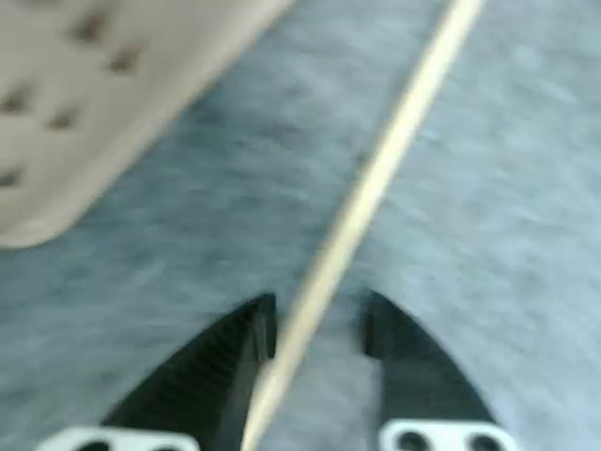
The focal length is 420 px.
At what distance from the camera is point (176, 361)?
0.097 metres

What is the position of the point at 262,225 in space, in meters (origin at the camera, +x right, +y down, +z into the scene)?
(-0.014, 0.000, 0.122)

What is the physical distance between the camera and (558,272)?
0.125 metres

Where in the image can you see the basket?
(95, 113)

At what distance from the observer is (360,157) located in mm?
122

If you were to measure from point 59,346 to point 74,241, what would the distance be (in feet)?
0.101

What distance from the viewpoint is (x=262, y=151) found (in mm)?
121

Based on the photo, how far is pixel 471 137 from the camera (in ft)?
0.400

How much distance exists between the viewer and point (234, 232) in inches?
4.81

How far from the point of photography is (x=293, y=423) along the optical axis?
12.5 cm

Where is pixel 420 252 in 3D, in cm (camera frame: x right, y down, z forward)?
(3.2, 0.8, 12.4)

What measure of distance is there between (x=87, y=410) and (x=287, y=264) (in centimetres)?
7.2

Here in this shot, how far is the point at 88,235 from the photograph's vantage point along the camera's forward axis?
0.120 metres

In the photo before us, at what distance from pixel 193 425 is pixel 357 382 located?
0.058 m

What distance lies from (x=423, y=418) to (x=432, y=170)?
6.8cm
